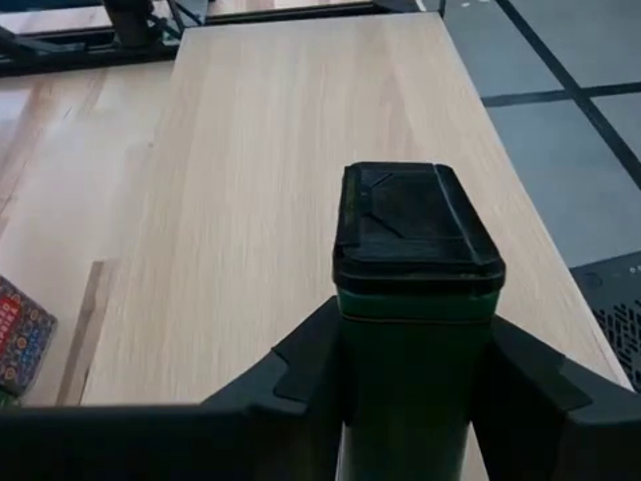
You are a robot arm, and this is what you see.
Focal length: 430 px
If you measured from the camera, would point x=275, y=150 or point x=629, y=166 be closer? Point x=275, y=150, it seems.
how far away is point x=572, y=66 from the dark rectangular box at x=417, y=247 That's roughly 221.2cm.
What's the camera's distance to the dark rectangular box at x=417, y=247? Looks like 7.7cm.
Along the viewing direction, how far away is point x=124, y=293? Depth: 19.5cm.
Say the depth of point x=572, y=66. 182.2cm, roughly.
